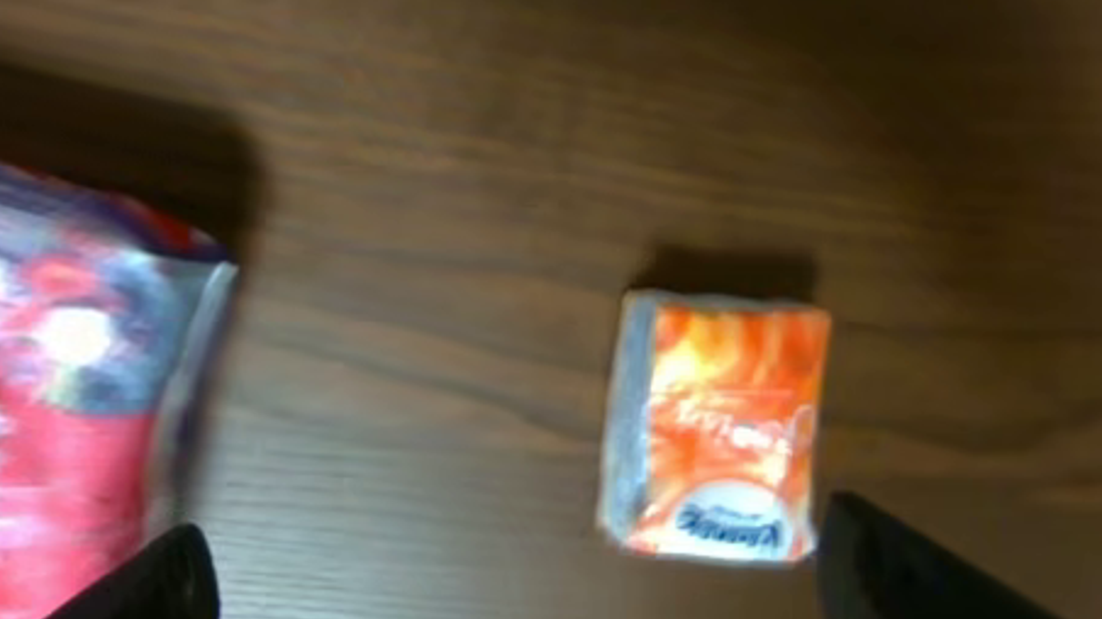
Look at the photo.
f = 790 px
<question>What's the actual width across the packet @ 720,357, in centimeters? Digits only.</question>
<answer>5.5</answer>
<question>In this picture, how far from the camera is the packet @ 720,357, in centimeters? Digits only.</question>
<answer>21.1</answer>
